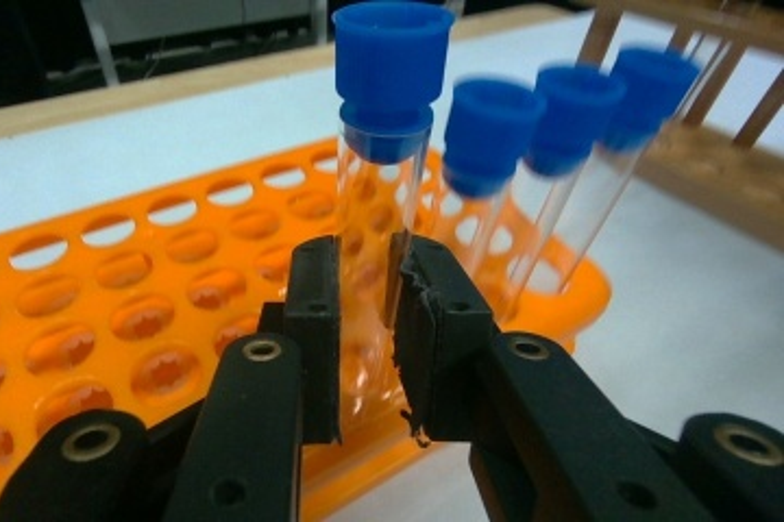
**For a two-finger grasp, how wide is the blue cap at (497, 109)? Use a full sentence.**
Width-wise, the blue cap at (497, 109) comes in at 1.4 centimetres.

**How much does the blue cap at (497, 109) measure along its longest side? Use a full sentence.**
From one end to the other, the blue cap at (497, 109) is roughly 2.1 centimetres.

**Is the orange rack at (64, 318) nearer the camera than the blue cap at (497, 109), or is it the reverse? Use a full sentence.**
Between the orange rack at (64, 318) and the blue cap at (497, 109), the one closer to the camera is the blue cap.

